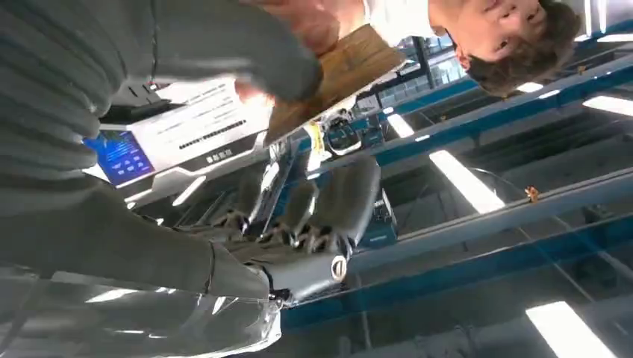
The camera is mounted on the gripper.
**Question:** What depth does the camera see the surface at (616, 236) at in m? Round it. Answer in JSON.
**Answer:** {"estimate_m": 2.0}

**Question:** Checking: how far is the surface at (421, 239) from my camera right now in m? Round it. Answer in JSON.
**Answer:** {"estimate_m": 2.5}

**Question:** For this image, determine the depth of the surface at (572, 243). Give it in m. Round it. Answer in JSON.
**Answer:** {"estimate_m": 2.1}

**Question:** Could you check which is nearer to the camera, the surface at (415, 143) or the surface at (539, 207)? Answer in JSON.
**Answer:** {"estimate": "surface at (539, 207)"}

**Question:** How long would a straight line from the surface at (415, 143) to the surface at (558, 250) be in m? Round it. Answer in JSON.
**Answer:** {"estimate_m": 2.3}

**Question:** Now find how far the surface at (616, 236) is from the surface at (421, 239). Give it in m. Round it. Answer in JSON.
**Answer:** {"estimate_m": 1.2}

